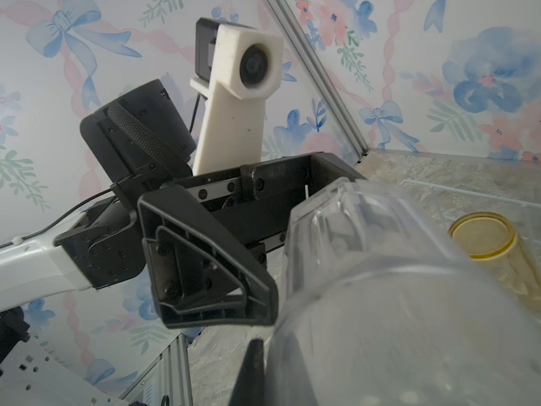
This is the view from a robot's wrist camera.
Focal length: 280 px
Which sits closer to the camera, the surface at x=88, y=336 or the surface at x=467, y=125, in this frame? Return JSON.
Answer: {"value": "surface at x=467, y=125"}
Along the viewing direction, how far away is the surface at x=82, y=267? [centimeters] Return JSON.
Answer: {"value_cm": 25.0}
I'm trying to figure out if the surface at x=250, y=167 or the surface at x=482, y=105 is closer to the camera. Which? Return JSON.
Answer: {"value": "surface at x=250, y=167"}
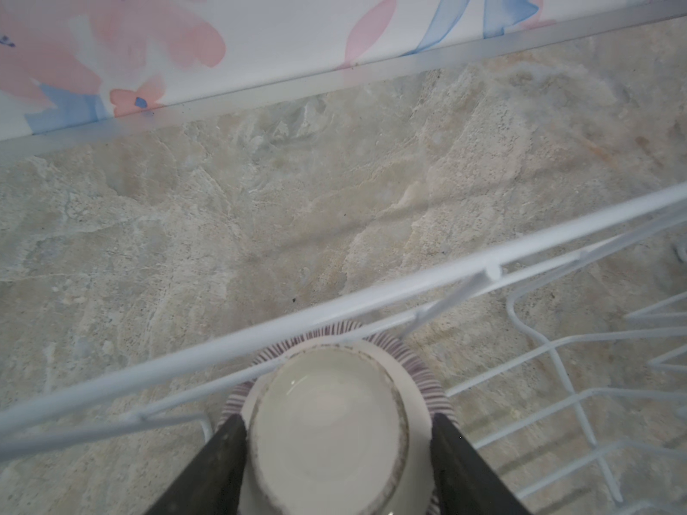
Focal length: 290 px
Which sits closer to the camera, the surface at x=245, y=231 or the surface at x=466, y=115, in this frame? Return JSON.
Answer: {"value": "surface at x=245, y=231"}
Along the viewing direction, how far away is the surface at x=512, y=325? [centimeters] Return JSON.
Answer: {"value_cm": 18.7}
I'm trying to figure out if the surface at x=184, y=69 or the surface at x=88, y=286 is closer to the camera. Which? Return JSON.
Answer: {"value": "surface at x=88, y=286"}
